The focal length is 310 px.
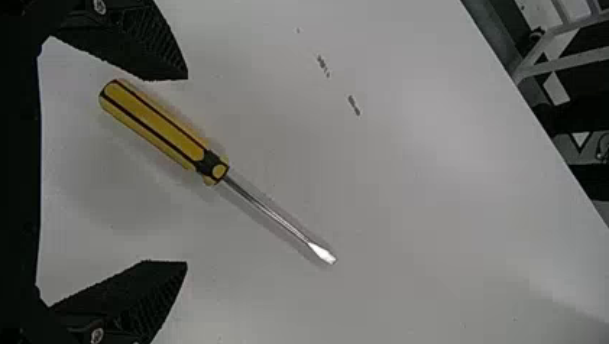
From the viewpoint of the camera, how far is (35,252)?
0.103 m

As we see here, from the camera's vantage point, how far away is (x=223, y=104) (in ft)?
0.660

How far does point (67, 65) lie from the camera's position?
0.560 feet

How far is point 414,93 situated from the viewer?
0.831 ft

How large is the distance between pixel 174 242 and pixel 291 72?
0.135m

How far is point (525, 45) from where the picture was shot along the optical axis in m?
1.360

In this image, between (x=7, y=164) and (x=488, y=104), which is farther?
(x=488, y=104)

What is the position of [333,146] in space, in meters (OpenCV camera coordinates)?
(0.021, -0.019, 0.231)

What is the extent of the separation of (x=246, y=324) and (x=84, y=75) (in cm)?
18.4

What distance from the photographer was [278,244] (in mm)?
220

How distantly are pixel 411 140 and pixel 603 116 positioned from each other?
1.378 m

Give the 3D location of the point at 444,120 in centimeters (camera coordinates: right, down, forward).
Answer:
(11.9, -4.4, 26.6)

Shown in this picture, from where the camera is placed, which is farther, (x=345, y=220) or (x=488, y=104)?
(x=488, y=104)

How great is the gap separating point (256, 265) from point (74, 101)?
0.147 meters

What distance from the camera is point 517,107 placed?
296 millimetres

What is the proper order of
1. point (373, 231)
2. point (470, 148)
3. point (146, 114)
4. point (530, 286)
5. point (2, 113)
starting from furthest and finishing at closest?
point (530, 286), point (470, 148), point (373, 231), point (146, 114), point (2, 113)

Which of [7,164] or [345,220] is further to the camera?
[345,220]

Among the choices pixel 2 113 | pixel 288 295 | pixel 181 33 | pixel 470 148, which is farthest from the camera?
pixel 470 148

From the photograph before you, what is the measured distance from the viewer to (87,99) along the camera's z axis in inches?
6.88

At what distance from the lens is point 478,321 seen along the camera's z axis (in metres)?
0.294

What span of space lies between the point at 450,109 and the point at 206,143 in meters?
0.203

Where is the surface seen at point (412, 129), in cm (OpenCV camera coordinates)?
(8.8, -3.5, 25.5)

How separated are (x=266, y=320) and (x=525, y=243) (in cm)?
26.6
